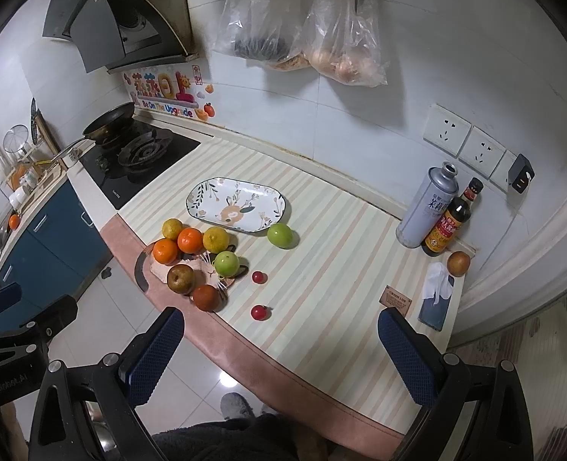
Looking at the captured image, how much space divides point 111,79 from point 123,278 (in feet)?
4.244

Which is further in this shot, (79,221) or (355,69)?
(79,221)

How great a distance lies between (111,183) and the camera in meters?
0.710

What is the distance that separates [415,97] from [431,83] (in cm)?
5.0

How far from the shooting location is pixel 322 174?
66.9 cm

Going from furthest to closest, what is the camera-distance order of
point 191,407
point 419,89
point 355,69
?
point 191,407 → point 419,89 → point 355,69

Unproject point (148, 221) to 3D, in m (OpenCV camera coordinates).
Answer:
(-0.393, -0.031, 0.601)

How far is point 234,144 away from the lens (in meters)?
0.799

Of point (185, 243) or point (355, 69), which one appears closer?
point (355, 69)

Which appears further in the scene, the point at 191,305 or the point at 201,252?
the point at 201,252

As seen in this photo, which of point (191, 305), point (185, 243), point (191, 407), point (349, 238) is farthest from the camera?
point (191, 407)

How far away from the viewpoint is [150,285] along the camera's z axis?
19.17 inches

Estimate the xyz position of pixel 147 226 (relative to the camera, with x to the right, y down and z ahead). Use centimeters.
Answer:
(-38.8, -1.5, 59.0)

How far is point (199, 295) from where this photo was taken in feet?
1.404

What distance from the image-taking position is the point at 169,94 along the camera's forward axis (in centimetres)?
81.3

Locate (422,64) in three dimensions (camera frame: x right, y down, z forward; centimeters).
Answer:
(26.0, -31.6, 29.7)

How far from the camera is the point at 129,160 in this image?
0.748 meters

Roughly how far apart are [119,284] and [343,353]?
5.002 ft

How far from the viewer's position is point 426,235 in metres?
0.506

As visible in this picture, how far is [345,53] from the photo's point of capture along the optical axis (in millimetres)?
302

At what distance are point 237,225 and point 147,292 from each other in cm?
28.0

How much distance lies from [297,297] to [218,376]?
2.868ft

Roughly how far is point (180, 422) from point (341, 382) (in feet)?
3.474
